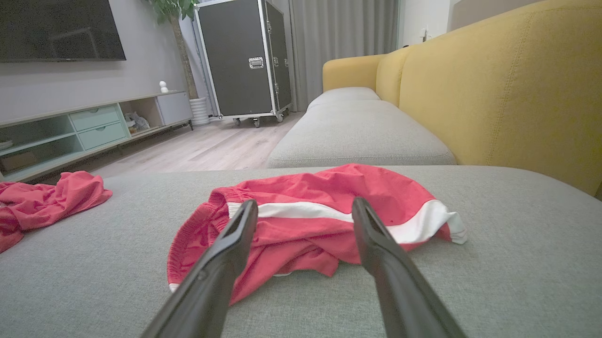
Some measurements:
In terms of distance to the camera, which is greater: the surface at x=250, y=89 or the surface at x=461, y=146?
surface at x=250, y=89
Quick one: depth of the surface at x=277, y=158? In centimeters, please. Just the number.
70.8
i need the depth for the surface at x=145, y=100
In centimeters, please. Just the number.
248.0
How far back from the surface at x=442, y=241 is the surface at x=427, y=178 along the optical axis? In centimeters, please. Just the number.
14.5
